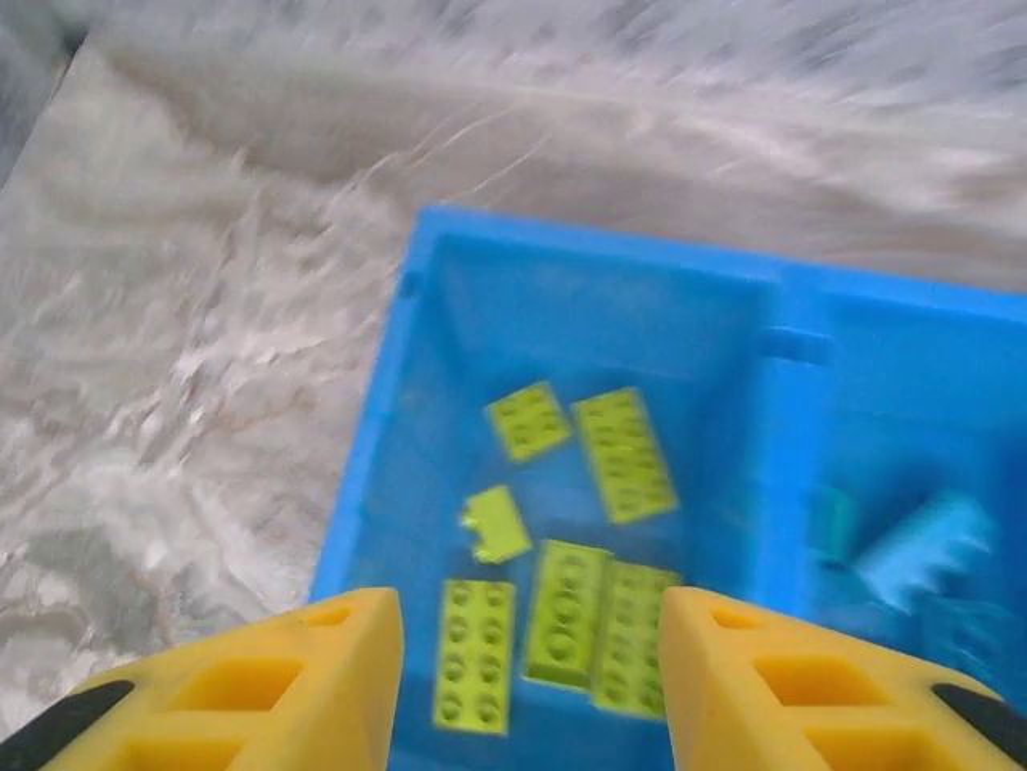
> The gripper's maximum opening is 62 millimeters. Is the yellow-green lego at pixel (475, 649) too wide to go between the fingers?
No.
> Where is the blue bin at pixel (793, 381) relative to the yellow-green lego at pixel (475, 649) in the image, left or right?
Right.
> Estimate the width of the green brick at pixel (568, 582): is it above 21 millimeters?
Yes.
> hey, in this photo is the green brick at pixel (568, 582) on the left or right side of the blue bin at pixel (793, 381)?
Left.
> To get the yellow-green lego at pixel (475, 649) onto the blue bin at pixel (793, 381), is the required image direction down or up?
Up.
